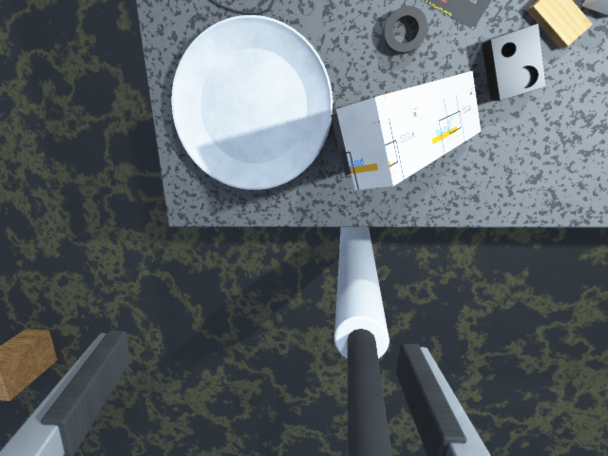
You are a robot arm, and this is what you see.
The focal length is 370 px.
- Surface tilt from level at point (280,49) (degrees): 22 deg
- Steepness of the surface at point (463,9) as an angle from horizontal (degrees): 0 deg
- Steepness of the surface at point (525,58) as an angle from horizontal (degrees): 0 deg
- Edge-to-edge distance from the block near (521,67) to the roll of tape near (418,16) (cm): 7 centimeters
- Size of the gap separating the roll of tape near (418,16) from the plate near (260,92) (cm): 8 centimeters
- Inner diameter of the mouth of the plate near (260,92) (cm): 23 centimeters
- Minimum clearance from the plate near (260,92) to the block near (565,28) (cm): 25 centimeters
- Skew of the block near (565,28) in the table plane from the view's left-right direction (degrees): 44 deg
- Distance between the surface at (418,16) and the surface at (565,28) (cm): 17 centimeters
